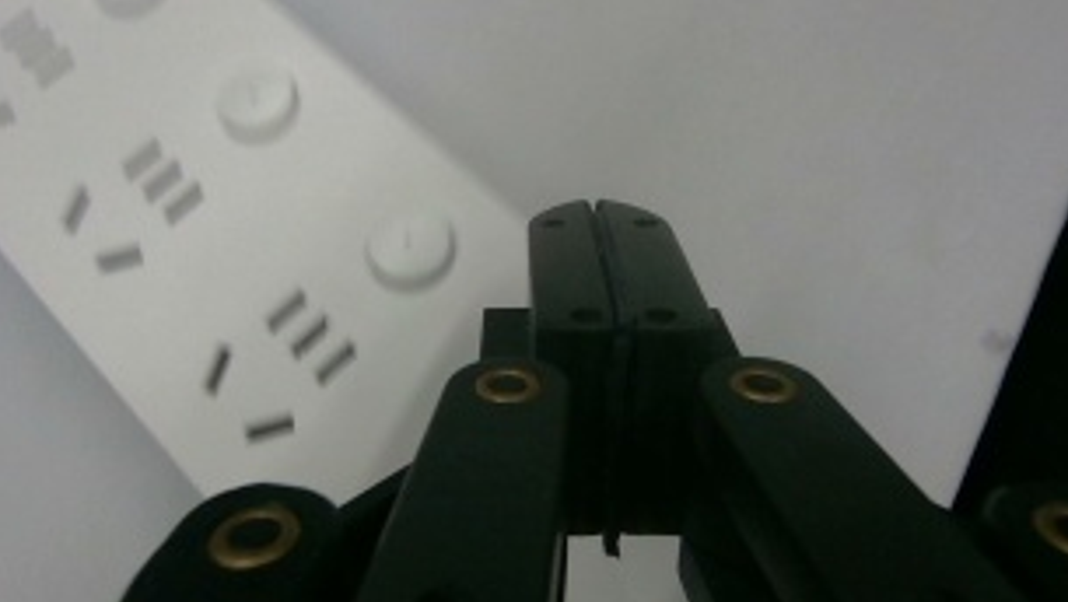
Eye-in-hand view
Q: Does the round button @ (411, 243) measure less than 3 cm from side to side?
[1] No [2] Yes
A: [2] Yes
